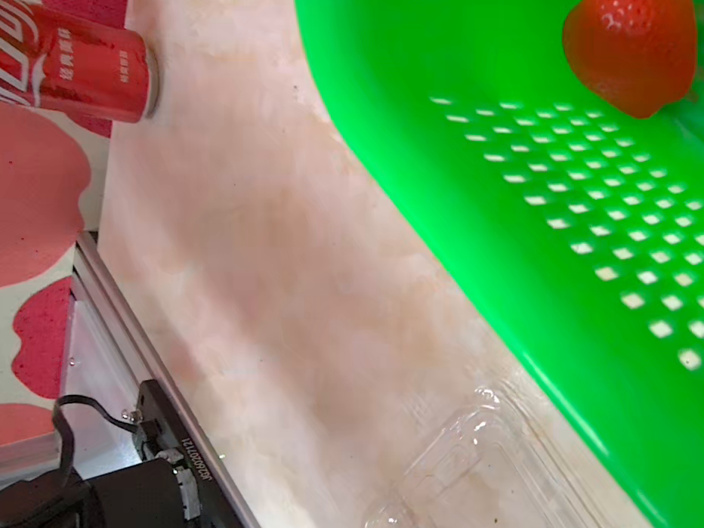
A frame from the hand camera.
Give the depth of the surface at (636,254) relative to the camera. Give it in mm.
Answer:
100
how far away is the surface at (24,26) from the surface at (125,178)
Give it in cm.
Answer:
13.8
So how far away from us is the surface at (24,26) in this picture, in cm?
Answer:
41.8
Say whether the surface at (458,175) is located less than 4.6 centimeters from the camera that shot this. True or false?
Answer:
False
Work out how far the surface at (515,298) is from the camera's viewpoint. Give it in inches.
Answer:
3.5
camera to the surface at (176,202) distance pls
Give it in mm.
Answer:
448
